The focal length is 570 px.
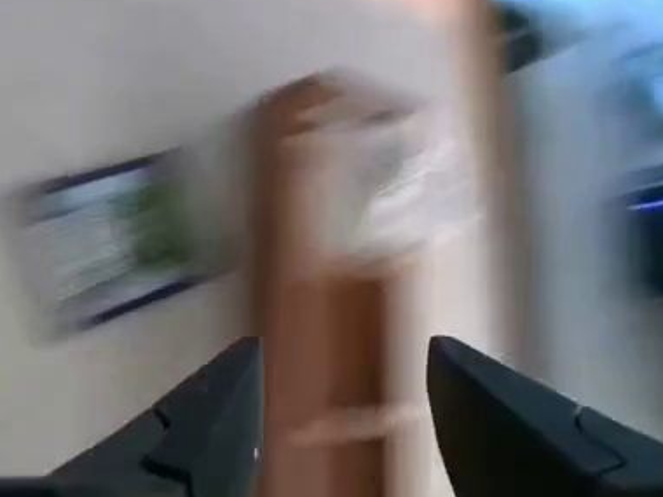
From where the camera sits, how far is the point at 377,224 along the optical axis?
269mm

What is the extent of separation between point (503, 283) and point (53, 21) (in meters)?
0.347

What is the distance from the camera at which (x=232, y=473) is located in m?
0.078

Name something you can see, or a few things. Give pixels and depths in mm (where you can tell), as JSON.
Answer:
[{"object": "tray", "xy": [323, 311]}, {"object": "black sachet", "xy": [110, 246], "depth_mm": 246}]

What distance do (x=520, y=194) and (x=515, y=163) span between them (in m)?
0.125

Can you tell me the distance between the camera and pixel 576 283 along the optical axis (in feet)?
7.592

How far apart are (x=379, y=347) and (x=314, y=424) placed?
0.222ft

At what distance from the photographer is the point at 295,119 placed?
268 mm

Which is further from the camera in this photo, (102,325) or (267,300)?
(267,300)

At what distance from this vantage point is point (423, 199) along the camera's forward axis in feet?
0.883

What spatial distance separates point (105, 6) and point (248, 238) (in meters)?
0.129

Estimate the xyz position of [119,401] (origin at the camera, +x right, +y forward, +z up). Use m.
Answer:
(-0.091, 0.236, -0.066)

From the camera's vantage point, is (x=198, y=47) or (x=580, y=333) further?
(x=580, y=333)

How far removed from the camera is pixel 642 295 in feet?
8.411

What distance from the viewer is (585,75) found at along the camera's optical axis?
8.539 feet

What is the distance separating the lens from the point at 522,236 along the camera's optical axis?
2.214m

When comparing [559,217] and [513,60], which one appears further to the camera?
[559,217]

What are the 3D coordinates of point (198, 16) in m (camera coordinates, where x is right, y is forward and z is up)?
(-0.071, 0.298, 0.122)
